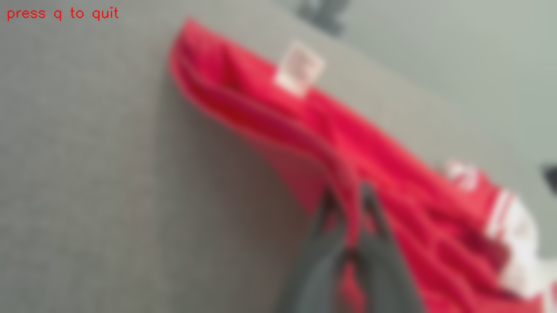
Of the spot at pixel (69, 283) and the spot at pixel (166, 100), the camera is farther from the spot at pixel (166, 100).
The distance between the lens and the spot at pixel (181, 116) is 23 centimeters.
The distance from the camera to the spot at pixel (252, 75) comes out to 23 centimeters.
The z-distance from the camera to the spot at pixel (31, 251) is 16 centimeters.
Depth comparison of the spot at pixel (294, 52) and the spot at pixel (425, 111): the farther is the spot at pixel (425, 111).
